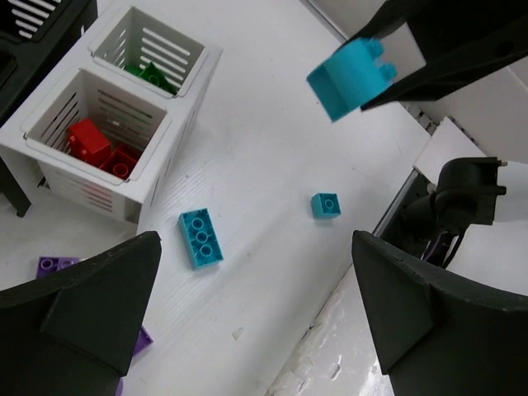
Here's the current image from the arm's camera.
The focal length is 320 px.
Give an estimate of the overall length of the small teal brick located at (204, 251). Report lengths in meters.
~0.064 m.

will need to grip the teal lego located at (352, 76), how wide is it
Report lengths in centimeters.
~4.1 cm.

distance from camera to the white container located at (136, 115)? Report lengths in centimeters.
~29.2 cm.

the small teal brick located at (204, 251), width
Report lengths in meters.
~0.035 m.

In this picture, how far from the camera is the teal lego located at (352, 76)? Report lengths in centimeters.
~17.4 cm.

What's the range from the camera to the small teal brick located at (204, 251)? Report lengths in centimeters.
~36.7 cm.

